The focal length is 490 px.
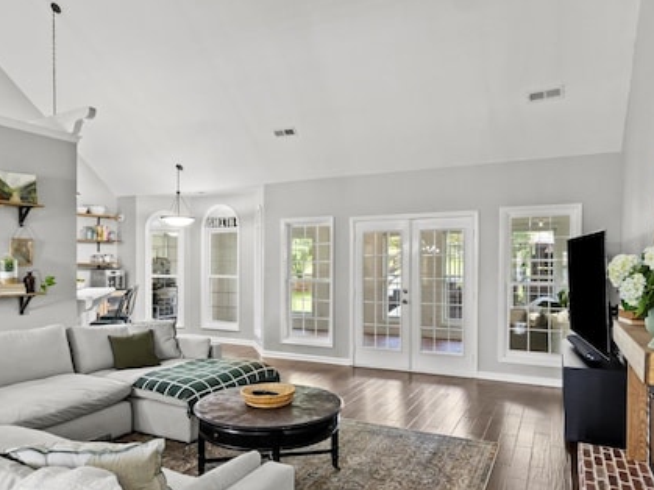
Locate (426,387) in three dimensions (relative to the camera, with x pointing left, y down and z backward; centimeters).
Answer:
(-114, 163, -555)

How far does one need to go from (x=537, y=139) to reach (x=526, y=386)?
9.15ft

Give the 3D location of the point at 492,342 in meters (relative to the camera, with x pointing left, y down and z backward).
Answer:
(-1.99, 1.18, -5.89)

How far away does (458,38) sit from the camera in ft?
14.4

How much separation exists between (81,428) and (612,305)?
484 centimetres

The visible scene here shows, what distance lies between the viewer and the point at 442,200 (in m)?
6.18

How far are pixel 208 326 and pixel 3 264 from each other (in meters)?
4.14

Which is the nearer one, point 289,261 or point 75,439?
point 75,439

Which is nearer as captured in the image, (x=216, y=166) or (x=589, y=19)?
(x=589, y=19)

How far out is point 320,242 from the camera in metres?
7.04

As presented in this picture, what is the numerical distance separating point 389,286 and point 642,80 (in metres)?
3.62

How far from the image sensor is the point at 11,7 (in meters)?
4.87

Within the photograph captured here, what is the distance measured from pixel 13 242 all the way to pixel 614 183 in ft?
20.4

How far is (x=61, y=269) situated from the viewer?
5066 mm

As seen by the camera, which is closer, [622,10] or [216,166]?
[622,10]

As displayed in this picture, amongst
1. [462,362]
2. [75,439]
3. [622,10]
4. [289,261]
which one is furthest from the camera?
[289,261]

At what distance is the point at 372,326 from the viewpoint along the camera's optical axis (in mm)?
6653

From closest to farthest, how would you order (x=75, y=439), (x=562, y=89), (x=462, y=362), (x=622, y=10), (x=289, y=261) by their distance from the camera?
(x=75, y=439), (x=622, y=10), (x=562, y=89), (x=462, y=362), (x=289, y=261)

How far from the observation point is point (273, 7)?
4.35m

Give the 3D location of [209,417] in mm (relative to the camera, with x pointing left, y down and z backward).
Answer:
(701, 1033, -2892)

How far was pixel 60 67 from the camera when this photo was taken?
558 centimetres

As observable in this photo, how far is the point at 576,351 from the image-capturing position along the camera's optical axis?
4177 mm

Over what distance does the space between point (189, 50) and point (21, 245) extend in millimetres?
2562
